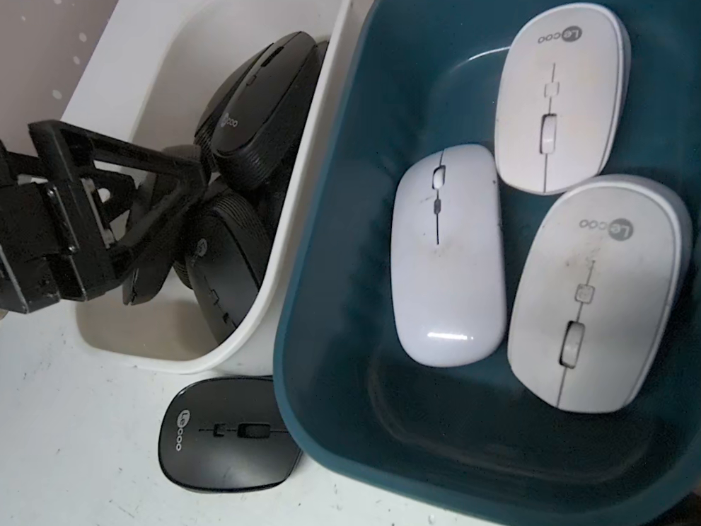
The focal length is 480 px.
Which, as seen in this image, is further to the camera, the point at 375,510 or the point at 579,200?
the point at 375,510

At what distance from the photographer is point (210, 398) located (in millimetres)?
268

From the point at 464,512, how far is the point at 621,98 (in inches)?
7.25

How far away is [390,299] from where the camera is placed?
255 millimetres

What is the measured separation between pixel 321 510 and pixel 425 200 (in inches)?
6.16

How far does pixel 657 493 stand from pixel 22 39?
2.479 feet

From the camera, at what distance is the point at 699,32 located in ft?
0.684

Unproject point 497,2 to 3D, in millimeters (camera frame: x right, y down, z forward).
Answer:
(80, -128, 259)

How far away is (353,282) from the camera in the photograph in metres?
0.240

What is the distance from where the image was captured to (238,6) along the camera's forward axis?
0.362 meters

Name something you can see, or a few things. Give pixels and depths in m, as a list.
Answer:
- deep-teal plastic tub [335, 343]: 0.226 m

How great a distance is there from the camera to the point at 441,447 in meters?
0.211

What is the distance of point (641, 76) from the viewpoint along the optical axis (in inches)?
9.01

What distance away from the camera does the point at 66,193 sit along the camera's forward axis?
0.207m

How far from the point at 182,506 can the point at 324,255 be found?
176mm

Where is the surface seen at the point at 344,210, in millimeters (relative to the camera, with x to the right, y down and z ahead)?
(-1, -23, 237)

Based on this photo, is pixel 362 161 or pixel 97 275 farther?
pixel 362 161

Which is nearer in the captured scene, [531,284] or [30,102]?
[531,284]
